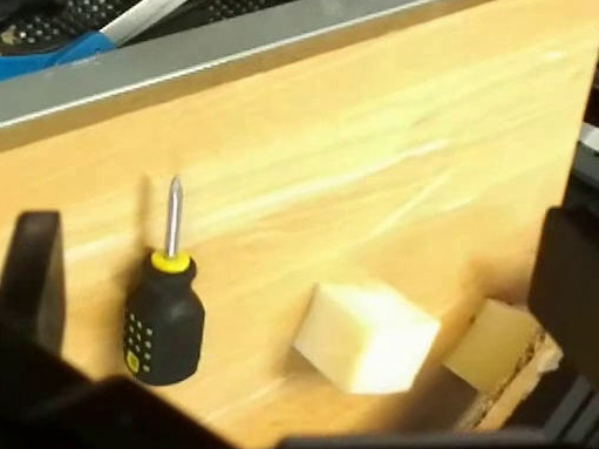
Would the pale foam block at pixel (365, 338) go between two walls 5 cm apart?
No.
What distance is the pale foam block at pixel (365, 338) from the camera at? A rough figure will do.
44 cm.
